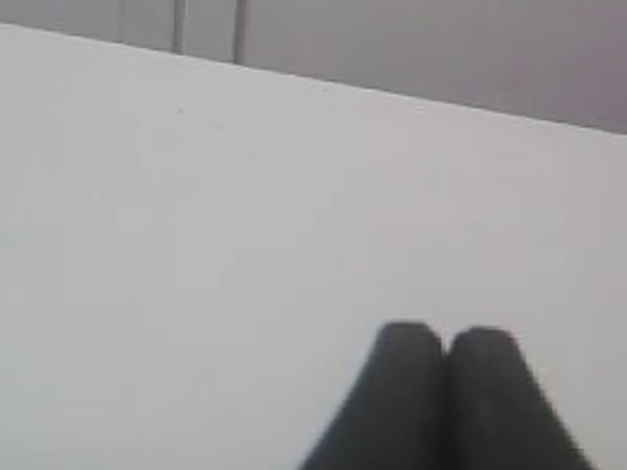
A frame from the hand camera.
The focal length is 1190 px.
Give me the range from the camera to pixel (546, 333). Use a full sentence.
The camera sees pixel (546, 333) at a depth of 59.8 cm.
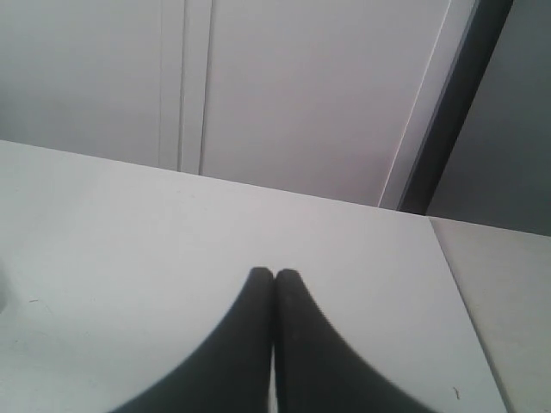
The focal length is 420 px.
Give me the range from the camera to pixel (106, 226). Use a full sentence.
The camera sees pixel (106, 226) at a depth of 61.6 cm.
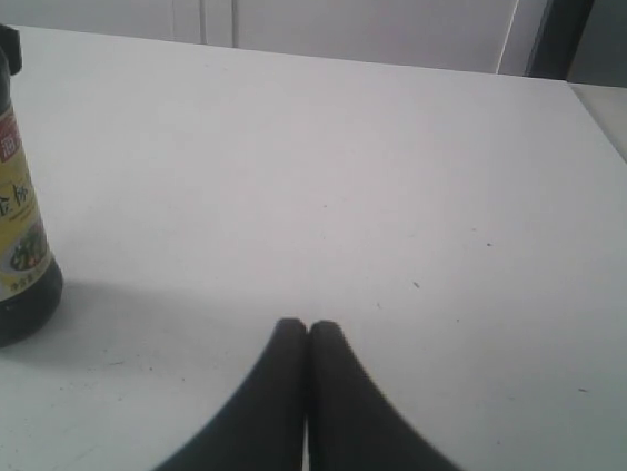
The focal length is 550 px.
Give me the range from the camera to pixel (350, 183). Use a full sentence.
The camera sees pixel (350, 183) at a depth of 47.0 cm.
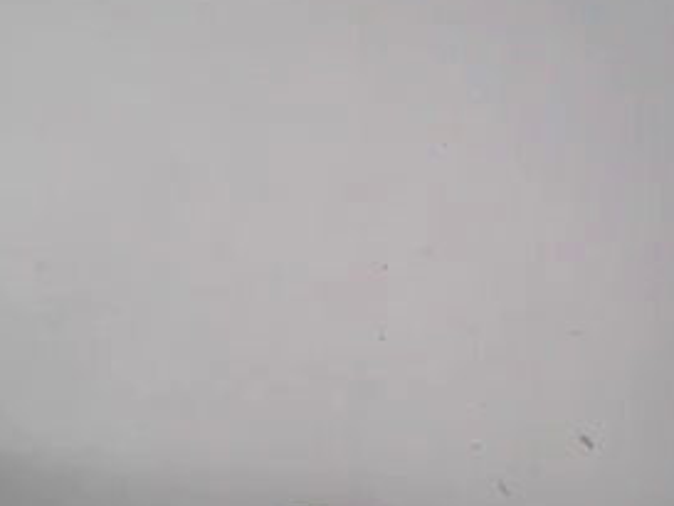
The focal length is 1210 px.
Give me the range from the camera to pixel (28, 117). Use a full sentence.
The camera sees pixel (28, 117) at a depth of 51.1 cm.
